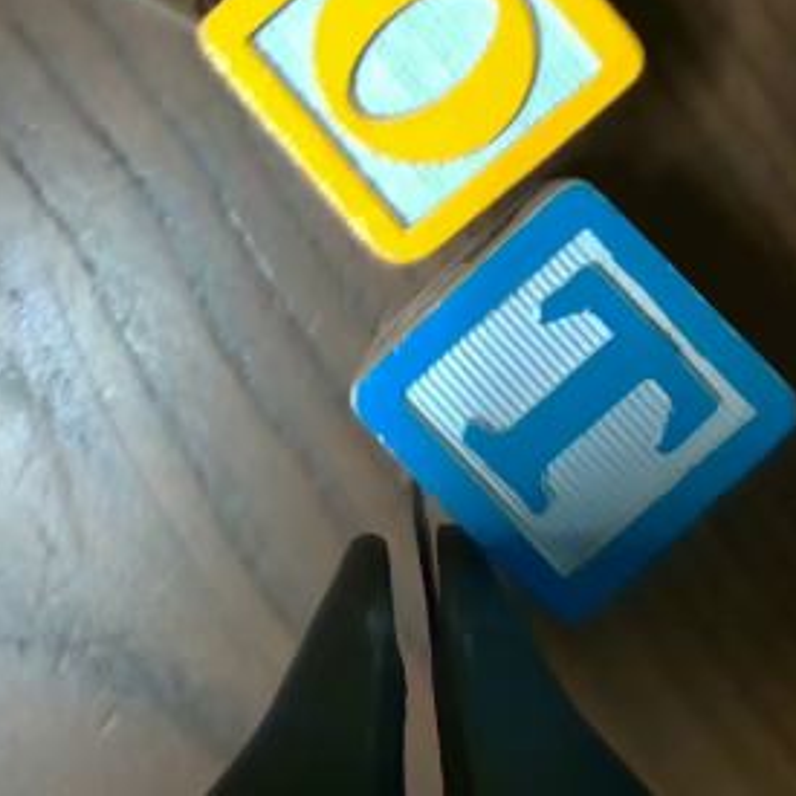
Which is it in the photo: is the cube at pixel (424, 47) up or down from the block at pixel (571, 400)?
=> up
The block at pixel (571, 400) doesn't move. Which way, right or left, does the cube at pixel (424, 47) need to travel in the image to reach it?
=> right
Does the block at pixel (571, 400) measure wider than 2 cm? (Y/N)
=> Y
